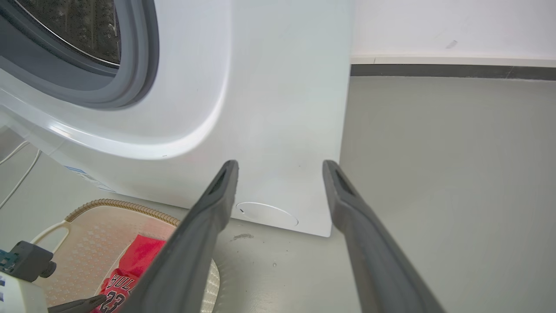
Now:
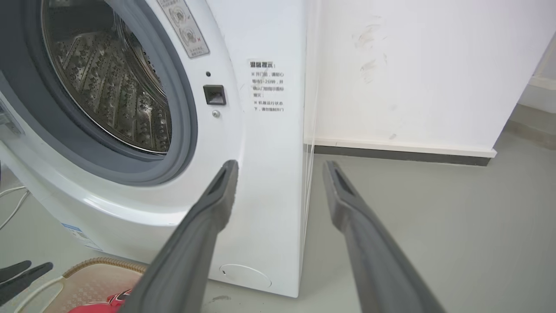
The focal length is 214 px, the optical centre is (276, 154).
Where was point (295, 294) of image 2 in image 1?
[327, 234]
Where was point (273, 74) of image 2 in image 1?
out of view
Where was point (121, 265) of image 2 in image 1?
[125, 207]
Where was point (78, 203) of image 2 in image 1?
[62, 139]
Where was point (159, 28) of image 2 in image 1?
out of view
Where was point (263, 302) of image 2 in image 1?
[290, 241]
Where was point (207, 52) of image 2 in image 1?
out of view
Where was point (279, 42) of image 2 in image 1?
out of view
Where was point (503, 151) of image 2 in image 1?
out of view
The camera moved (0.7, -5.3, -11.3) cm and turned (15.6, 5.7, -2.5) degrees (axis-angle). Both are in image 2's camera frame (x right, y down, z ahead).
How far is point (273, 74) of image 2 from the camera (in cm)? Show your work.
In image 1: out of view, so can't triangulate
Depth ≈ 18.9 cm
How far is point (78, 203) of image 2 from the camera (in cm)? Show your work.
In image 1: (62, 139)
Lens distortion: too large to triangulate
Depth ≈ 42.0 cm
